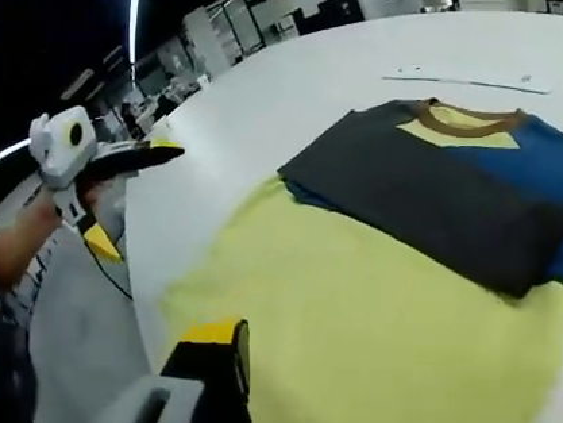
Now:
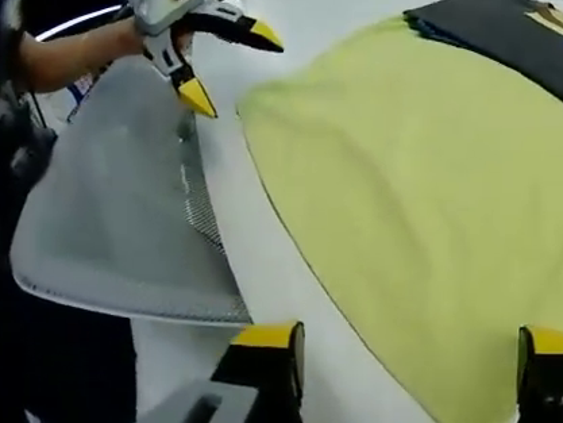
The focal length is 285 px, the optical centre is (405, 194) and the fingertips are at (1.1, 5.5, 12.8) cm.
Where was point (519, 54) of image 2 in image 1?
[388, 208]
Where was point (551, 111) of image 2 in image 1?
[432, 281]
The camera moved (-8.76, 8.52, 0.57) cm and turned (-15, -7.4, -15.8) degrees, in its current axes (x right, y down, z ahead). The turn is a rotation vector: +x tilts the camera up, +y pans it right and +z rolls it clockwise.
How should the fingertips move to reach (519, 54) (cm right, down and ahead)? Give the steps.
Match in image 1: (388, 208)
Lens distortion: too large to triangulate
Depth ≈ 24.5 cm
Right of the camera ≈ 11.3 cm
Down from the camera ≈ -14.1 cm
Offset = (right, down, depth) - fingertips = (11.3, -14.1, 24.5) - (1.1, 5.5, 12.8) = (10.2, -19.6, 11.7) cm
Would closing now pinch that exact spot? no
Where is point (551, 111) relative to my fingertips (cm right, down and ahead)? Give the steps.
Match in image 1: (432, 281)
Lens distortion: too large to triangulate
Depth ≈ 20.0 cm
Right of the camera ≈ 11.6 cm
Down from the camera ≈ -6.7 cm
Offset = (right, down, depth) - fingertips = (11.6, -6.7, 20.0) - (1.1, 5.5, 12.8) = (10.5, -12.2, 7.2) cm
Would closing now pinch that exact spot? no
